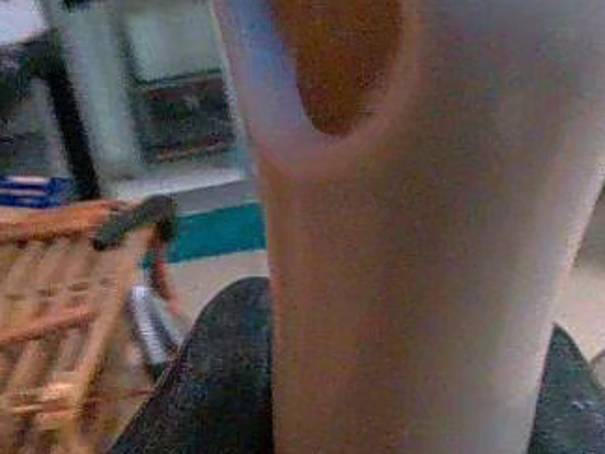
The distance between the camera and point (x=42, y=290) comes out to 1.025 meters.
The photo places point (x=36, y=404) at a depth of 0.789 meters.
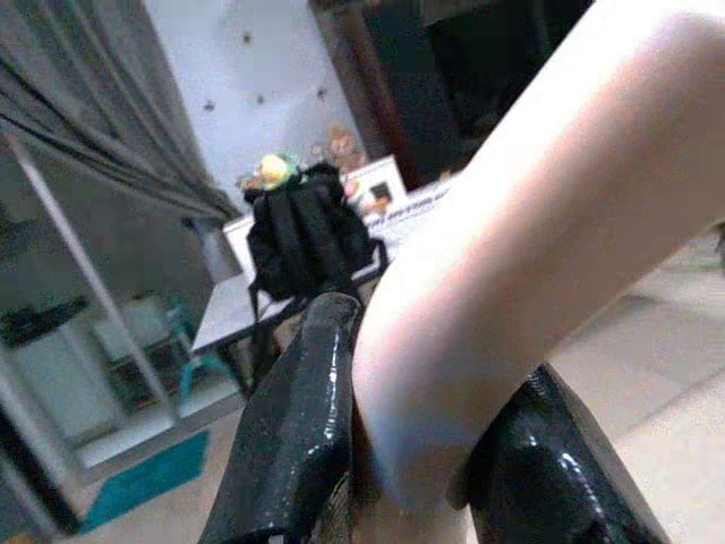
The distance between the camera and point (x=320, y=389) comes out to 0.060 meters.
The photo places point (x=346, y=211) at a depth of 0.999 meters.
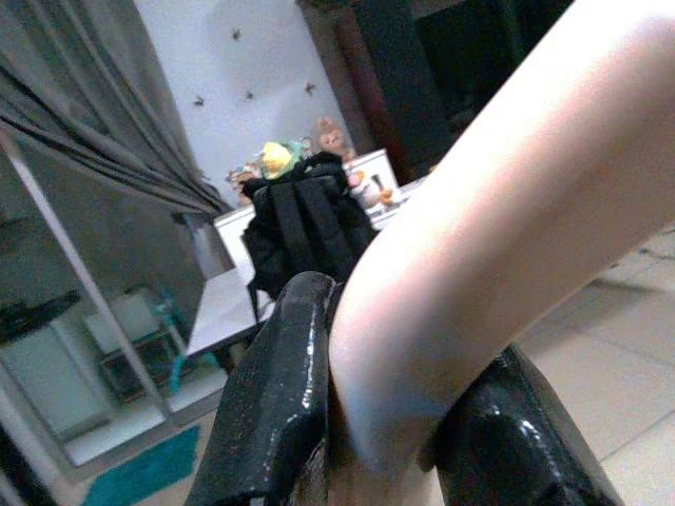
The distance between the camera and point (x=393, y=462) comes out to 0.066 meters.
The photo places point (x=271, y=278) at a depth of 0.880 meters.
